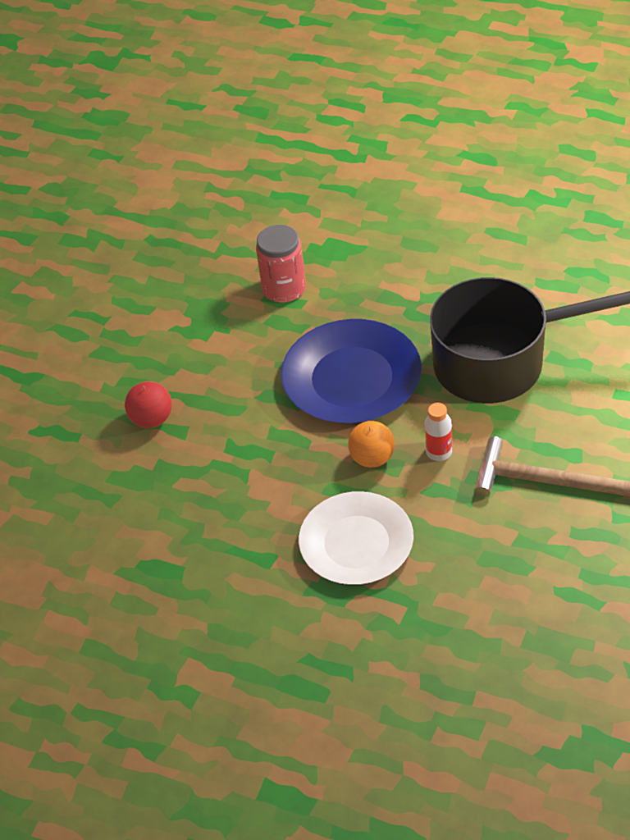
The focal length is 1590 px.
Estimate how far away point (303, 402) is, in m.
2.785
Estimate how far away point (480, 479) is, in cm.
263.2
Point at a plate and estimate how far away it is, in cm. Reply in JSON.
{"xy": [356, 537], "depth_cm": 260.0}
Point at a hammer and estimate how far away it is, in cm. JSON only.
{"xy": [539, 474], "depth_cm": 263.0}
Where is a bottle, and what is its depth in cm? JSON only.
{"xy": [438, 433], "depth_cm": 264.1}
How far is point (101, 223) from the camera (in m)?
3.162
